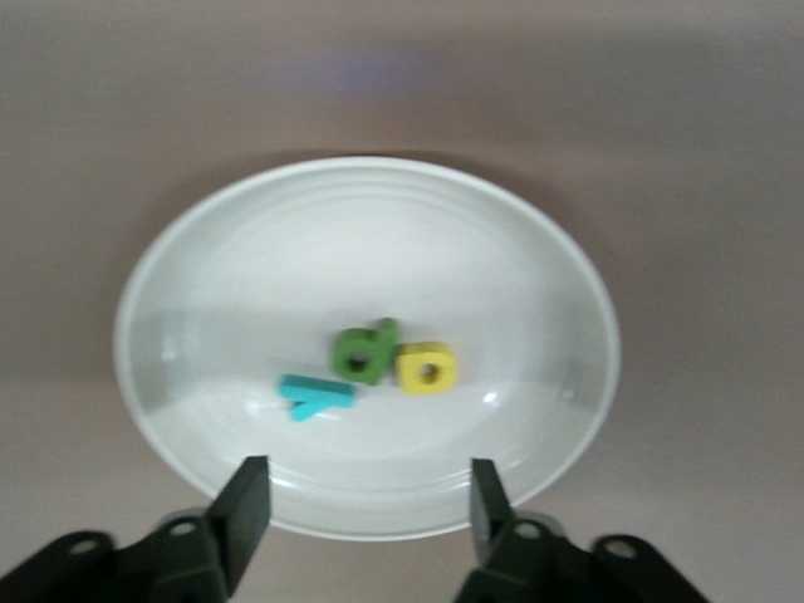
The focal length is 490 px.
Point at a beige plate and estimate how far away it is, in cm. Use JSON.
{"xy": [226, 289], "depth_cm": 19.2}
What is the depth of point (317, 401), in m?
0.222
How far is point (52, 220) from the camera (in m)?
0.185
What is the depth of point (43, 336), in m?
0.213
